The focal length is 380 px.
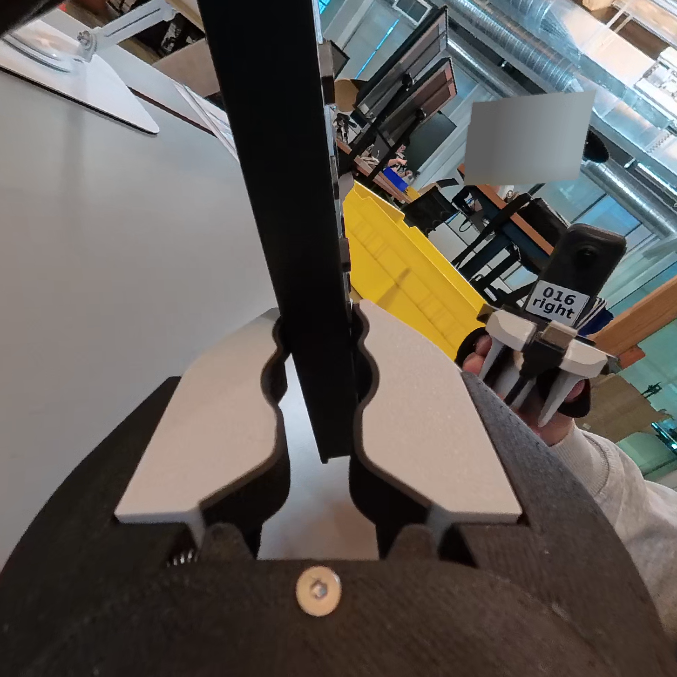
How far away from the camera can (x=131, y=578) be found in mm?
54

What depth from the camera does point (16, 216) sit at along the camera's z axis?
0.201 m

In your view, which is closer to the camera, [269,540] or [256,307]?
[269,540]

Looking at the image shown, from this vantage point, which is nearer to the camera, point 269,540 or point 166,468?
point 166,468

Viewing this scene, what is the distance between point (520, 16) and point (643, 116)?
1.751 m

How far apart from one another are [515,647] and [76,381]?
18.1 centimetres

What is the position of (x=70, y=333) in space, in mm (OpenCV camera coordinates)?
(-130, -3, 176)

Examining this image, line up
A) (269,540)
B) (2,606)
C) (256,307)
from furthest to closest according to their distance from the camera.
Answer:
1. (256,307)
2. (269,540)
3. (2,606)

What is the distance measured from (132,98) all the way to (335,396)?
0.493 metres

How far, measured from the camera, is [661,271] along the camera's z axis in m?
5.142

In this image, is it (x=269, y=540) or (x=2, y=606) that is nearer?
(x=2, y=606)

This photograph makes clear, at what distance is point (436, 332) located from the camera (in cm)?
48.3

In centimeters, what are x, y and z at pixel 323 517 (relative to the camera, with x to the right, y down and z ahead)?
(-0.9, 10.0, 21.1)

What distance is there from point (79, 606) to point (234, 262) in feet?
1.038

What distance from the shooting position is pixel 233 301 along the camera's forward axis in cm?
29.6

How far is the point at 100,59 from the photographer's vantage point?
44.5 cm

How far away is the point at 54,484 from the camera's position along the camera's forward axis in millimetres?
131

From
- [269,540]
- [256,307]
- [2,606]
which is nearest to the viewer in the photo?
[2,606]

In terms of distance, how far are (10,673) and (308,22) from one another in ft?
0.348

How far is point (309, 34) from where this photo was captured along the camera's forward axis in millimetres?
68

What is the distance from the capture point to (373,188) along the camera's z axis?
3.954 m

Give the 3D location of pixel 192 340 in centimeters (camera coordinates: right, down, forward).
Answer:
(-9.3, 0.1, 23.4)

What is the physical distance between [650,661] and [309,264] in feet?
0.297
